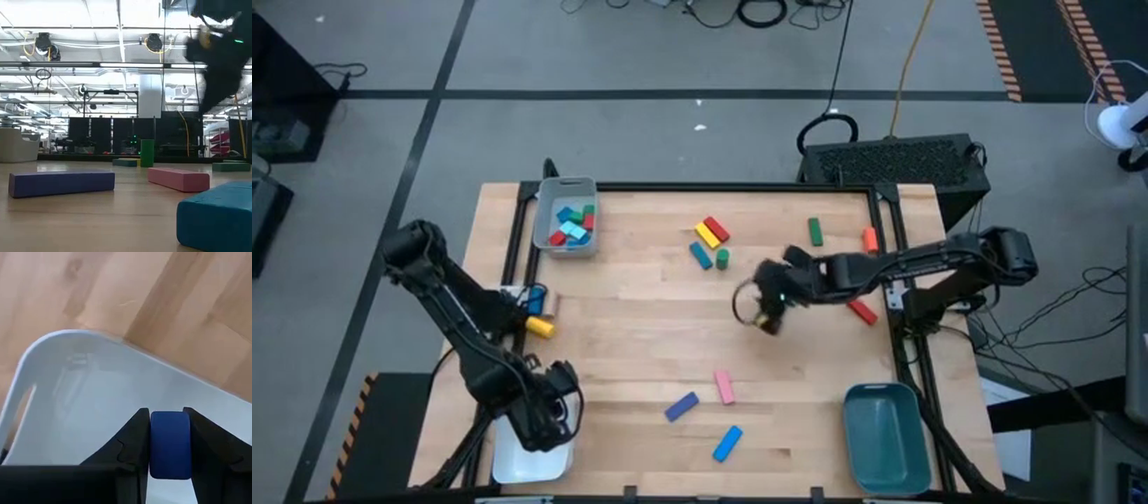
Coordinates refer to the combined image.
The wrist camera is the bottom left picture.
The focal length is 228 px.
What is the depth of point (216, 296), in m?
0.170
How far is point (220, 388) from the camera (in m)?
0.194
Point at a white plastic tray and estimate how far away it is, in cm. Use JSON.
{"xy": [78, 385], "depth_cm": 17.9}
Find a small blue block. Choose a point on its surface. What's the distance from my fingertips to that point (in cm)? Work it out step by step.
Where the fingertips would meet: pixel (162, 420), depth ≈ 11.0 cm
Small blue block: pixel (169, 444), depth ≈ 8.2 cm
Forward = object depth − fingertip depth = 8.2 − 11.0 = -2.8 cm
Right of the fingertips ≈ 0.0 cm
Down from the fingertips ≈ 0.4 cm
Straight-line distance = √(forward² + right² + down²) = √((-2.8)² + 0.0² + 0.4²) = 2.8 cm
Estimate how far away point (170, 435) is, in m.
0.084
